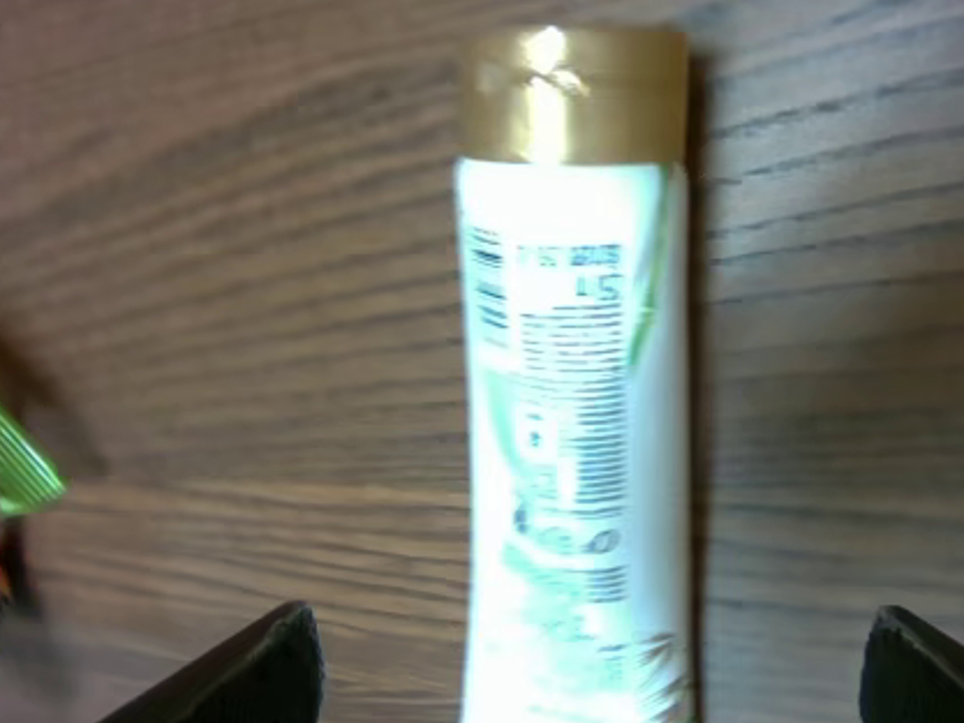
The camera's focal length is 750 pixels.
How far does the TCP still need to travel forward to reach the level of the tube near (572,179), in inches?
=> Close to 3.0 in.
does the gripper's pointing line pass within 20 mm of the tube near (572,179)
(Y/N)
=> N.
